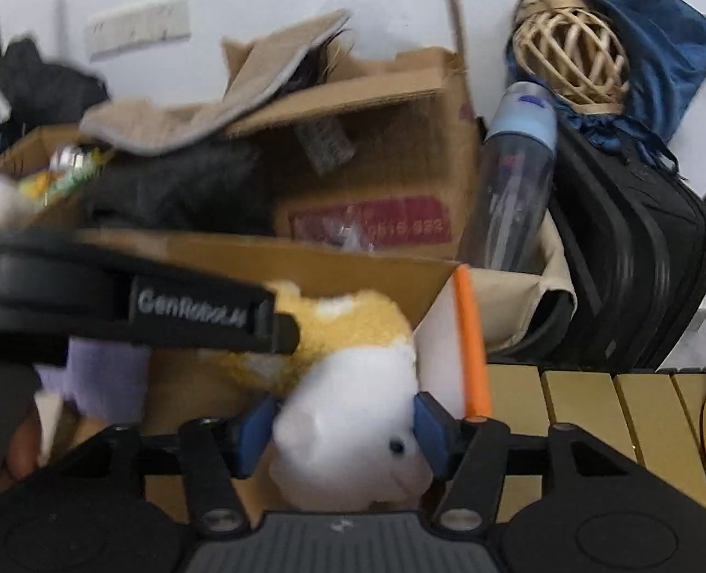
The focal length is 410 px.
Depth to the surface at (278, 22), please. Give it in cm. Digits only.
60.6
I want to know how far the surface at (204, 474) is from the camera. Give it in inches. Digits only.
2.7
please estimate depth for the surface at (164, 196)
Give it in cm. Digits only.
26.1
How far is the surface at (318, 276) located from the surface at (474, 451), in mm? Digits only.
152
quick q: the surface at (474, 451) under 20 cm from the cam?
yes
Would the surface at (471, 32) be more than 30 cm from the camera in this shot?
yes
